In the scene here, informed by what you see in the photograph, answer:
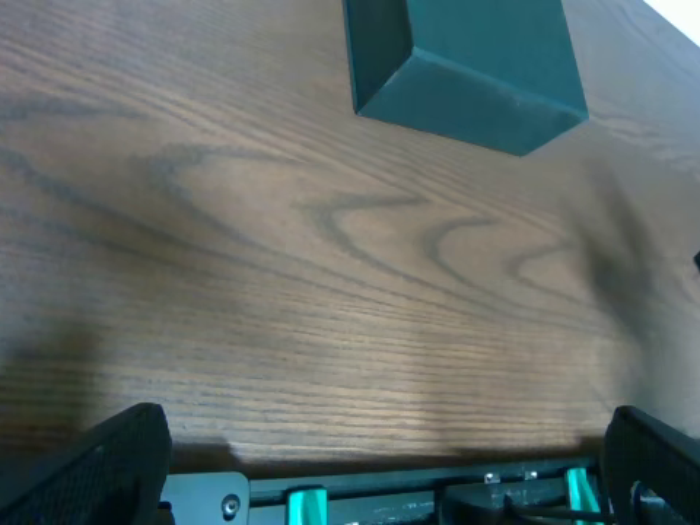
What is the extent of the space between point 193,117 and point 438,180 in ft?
0.67

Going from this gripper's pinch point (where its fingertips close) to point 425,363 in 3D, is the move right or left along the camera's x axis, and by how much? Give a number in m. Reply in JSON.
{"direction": "right", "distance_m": 0.051}

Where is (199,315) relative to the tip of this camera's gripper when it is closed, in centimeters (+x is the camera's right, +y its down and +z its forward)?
(-9.3, -0.3, 18.7)

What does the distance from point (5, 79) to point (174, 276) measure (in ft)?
0.45

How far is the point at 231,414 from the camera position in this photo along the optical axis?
27.6 centimetres

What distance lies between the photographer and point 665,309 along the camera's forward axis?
0.55m

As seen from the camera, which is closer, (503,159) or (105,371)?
(105,371)

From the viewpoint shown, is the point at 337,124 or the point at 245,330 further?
the point at 337,124

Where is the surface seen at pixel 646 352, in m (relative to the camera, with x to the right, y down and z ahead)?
(0.331, 0.100, 0.504)

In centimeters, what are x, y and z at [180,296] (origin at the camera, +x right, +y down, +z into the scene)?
(-9.7, 2.0, 28.0)

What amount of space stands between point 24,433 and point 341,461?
0.17 m

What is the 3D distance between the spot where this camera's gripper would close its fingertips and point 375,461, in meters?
0.24

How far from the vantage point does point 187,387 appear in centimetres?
26.9

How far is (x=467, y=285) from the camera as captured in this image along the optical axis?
0.40 metres

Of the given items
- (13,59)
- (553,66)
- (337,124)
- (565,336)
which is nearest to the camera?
(13,59)

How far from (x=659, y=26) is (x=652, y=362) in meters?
0.64

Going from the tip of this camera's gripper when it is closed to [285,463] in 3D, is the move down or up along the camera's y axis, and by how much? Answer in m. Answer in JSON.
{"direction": "down", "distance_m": 0.085}

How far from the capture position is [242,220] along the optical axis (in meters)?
0.31

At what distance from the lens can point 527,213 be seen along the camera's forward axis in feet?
1.51

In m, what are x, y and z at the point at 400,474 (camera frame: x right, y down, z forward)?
(0.033, 0.138, 0.306)

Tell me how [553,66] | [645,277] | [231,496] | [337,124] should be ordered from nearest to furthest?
[231,496]
[337,124]
[553,66]
[645,277]

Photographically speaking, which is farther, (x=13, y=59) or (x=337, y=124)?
(x=337, y=124)

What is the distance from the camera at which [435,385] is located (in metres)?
0.35

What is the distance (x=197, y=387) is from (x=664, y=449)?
9.60 inches

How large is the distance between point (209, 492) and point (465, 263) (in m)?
0.26

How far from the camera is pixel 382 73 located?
35.1cm

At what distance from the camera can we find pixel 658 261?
57.0 centimetres
